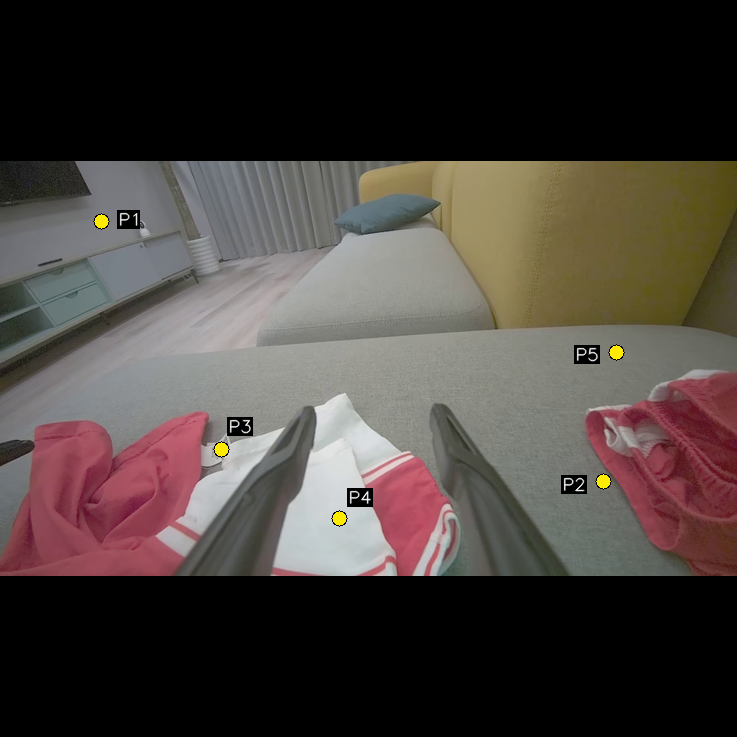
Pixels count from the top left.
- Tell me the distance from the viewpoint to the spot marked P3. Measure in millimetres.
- 275 millimeters.
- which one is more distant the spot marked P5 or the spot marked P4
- The spot marked P5.
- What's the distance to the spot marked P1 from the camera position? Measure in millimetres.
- 2188 millimeters.
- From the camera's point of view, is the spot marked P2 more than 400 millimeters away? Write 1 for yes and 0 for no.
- 0
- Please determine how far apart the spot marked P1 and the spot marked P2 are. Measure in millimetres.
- 3412 millimeters.
